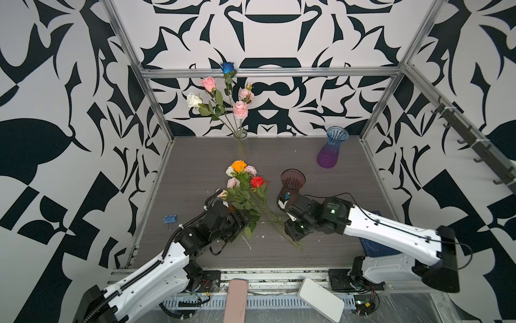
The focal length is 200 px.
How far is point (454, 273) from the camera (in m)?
0.381
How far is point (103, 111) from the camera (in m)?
0.745
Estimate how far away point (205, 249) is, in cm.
59.3
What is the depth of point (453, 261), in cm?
39.2
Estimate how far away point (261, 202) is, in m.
0.947
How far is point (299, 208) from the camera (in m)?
0.548
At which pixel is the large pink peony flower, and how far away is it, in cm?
(240, 108), 88.1 cm
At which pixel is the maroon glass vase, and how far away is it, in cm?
(292, 180), 83.8 cm
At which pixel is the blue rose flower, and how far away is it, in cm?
(228, 68), 88.4 cm
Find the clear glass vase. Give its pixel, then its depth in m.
(239, 133), 0.999 m
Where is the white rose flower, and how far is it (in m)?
(193, 100), 0.766 m
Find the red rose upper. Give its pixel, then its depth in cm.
(257, 182), 97.8 cm
